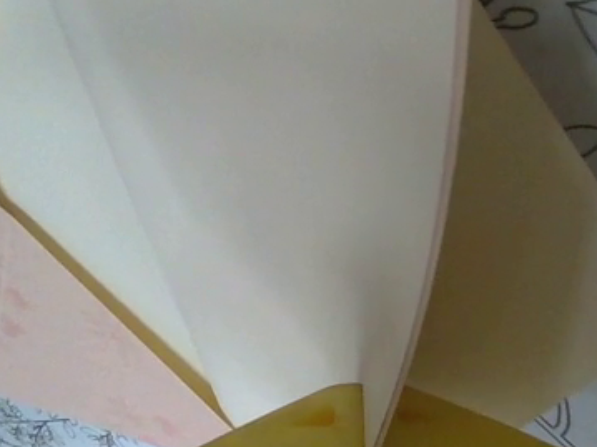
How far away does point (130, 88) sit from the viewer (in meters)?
0.089

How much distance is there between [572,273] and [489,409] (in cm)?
3.0

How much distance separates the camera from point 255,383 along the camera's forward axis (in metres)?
0.118

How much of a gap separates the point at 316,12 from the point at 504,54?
21mm

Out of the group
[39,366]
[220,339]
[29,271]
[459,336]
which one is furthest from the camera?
[39,366]

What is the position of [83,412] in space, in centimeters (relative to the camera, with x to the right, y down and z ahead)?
(-5.3, 4.7, 17.1)

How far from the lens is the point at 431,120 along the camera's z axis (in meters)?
0.069

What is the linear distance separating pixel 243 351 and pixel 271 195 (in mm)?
37

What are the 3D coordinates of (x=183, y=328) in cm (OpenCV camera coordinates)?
(-2.1, 1.9, 12.4)

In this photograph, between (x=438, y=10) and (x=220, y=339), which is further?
(x=220, y=339)

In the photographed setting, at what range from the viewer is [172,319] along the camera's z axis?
125 mm

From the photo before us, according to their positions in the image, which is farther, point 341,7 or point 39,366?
point 39,366

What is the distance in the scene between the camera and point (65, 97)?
10.3cm

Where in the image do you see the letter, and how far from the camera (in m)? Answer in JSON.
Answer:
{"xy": [270, 155], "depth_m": 0.084}

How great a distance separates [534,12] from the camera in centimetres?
6.1

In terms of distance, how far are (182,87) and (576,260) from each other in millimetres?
54

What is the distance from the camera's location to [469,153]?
7.3cm

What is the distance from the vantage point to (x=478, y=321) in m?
0.087
